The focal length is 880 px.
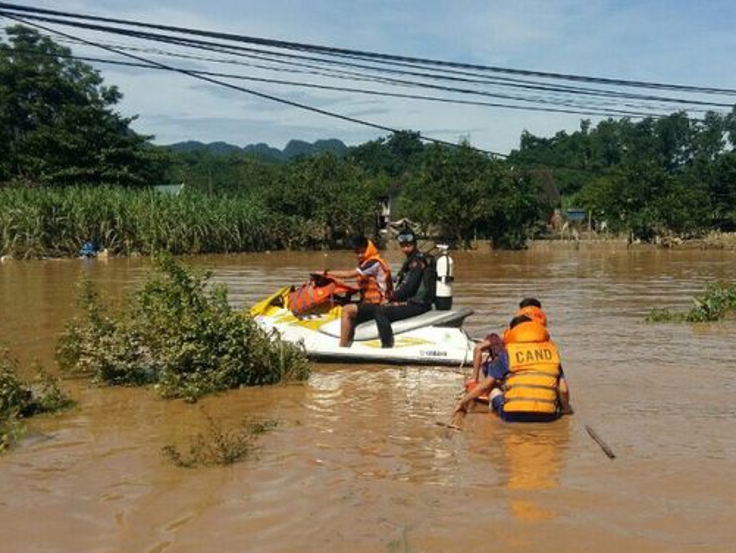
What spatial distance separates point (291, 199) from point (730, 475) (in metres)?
35.2

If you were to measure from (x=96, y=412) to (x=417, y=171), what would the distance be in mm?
34421

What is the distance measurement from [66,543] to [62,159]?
149 ft

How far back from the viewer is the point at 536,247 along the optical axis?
4206cm

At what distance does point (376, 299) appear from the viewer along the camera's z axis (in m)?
10.4

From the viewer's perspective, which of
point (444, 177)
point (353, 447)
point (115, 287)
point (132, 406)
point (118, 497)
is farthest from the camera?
point (444, 177)

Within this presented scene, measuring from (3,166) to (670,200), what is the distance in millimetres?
35340

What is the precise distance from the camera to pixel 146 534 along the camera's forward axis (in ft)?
16.6

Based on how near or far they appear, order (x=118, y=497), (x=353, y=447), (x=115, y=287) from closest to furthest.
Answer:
(x=118, y=497), (x=353, y=447), (x=115, y=287)

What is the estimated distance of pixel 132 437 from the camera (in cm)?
718

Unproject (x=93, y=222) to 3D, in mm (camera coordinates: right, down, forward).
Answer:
(-10080, -1968, 32801)

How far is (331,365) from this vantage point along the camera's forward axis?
10.4 metres

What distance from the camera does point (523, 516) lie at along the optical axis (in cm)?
535

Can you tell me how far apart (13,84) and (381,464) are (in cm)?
5543

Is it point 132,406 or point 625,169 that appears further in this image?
point 625,169

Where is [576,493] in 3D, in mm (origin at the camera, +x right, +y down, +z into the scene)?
(1385, 1439, 5781)

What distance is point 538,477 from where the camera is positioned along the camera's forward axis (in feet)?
20.2

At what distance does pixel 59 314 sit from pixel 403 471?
10.4 meters

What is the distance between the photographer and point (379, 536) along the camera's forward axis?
5018 millimetres

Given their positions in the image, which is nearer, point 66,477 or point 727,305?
point 66,477

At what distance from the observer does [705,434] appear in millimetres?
7182

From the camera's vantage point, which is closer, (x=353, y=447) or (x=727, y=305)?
(x=353, y=447)

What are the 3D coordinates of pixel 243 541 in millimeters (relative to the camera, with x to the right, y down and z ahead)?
(-697, 1483, 4944)
